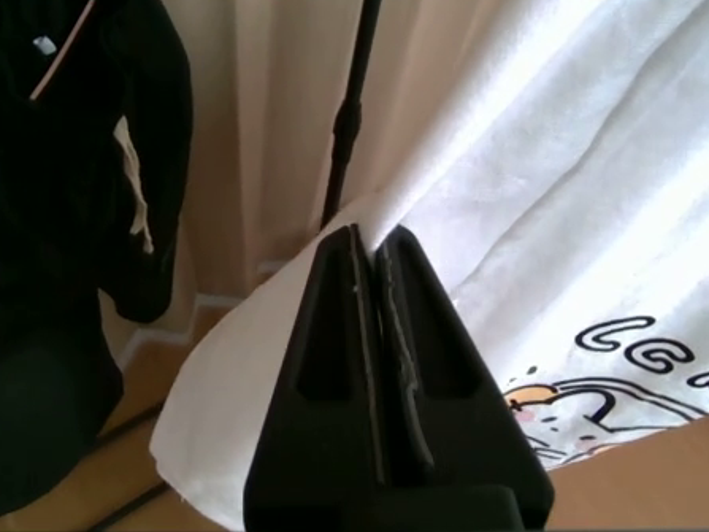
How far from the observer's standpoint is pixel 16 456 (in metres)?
0.436

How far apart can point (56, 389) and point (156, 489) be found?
0.716 meters

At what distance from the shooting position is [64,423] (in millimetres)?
480

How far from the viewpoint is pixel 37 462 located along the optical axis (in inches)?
18.34

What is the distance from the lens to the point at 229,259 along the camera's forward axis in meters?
1.174

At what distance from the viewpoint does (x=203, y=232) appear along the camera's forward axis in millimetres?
1069

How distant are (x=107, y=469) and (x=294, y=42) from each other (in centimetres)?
93.2

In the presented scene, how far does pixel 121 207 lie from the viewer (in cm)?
43.7

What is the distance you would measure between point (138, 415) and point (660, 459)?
4.041 ft

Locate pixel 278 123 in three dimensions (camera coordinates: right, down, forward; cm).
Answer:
(-13.6, -25.4, 90.7)

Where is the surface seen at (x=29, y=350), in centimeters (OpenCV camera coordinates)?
(-26.1, 6.7, 39.6)

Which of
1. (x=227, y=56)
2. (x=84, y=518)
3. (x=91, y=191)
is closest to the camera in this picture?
(x=91, y=191)

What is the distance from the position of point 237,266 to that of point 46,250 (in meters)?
0.847

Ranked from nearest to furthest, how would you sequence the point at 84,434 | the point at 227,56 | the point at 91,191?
the point at 91,191 → the point at 84,434 → the point at 227,56

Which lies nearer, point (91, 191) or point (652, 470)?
point (91, 191)

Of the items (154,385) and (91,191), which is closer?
(91,191)

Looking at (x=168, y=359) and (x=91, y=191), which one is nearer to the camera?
(x=91, y=191)

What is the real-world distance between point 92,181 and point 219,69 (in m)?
0.460

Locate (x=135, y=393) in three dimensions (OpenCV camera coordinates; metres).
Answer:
(-0.512, 0.296, 1.173)

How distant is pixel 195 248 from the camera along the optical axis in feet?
3.635

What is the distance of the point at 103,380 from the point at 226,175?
0.509m

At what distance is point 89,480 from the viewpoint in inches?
41.01

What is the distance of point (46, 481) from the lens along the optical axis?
0.496 meters
